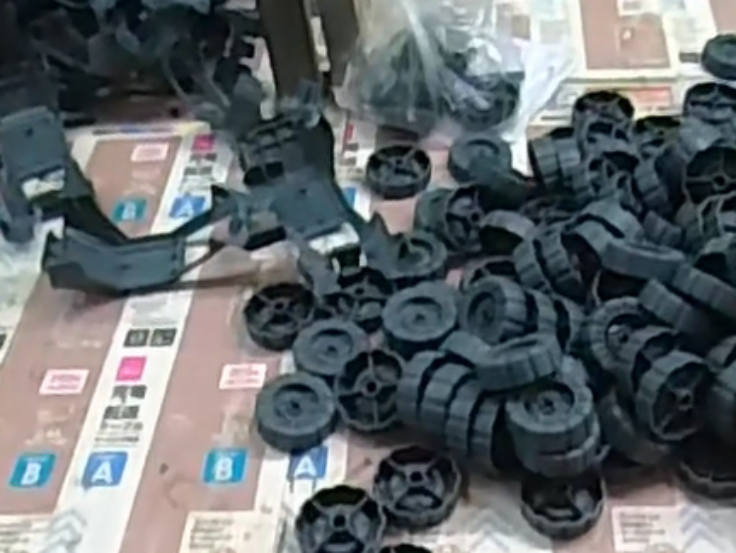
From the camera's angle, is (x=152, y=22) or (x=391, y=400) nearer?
(x=391, y=400)

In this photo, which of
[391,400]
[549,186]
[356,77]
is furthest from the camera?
[356,77]

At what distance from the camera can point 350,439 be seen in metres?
0.523

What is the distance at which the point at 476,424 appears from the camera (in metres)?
0.484

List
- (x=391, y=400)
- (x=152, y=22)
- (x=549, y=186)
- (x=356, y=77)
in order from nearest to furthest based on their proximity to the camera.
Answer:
(x=391, y=400) → (x=549, y=186) → (x=356, y=77) → (x=152, y=22)

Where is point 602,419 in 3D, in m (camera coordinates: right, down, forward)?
(0.107, 0.066, 0.484)

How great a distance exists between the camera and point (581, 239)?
1.801ft

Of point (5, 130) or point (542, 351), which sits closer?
point (542, 351)

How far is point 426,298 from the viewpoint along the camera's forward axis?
0.555m

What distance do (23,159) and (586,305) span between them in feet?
1.282

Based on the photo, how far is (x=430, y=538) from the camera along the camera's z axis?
0.479 metres

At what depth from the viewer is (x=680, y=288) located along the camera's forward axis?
1.595 feet

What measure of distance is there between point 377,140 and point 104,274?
191 mm

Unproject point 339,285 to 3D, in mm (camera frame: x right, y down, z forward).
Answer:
(-14, 5, 578)

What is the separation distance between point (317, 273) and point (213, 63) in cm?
23.0

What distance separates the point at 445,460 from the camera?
49.9 centimetres

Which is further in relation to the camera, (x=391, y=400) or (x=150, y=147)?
(x=150, y=147)

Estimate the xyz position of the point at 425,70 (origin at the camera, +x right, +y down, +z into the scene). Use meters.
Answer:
(0.036, -0.127, 0.664)

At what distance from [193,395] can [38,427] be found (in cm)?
7.9

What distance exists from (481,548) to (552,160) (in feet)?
0.779

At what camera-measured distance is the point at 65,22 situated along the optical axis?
73.2 cm

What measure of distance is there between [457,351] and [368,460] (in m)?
0.067

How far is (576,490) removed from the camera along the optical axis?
19.15 inches
